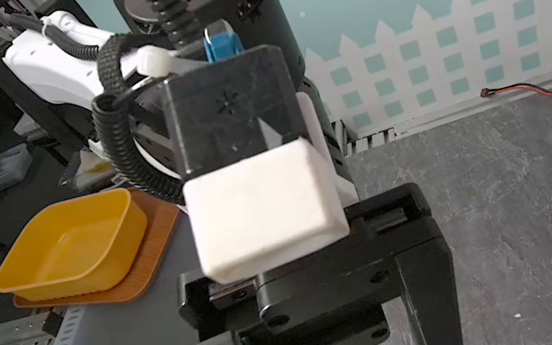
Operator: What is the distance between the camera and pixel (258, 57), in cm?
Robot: 11.1 centimeters.
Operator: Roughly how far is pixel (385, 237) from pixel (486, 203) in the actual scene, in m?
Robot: 0.458 meters.
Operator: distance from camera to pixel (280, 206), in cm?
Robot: 10.1 centimeters.
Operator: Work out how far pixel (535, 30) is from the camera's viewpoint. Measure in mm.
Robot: 637 millimeters.
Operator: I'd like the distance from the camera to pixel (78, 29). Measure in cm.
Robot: 37.5 centimeters.
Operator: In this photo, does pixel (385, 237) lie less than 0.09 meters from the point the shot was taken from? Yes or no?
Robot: No.
